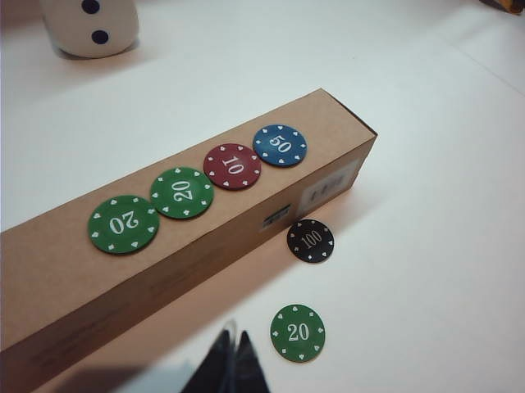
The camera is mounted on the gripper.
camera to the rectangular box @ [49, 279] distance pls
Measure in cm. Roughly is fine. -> About 20 centimeters.
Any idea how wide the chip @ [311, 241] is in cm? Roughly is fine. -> About 4 centimeters.
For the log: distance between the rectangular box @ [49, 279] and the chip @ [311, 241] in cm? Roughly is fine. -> About 18 centimeters.
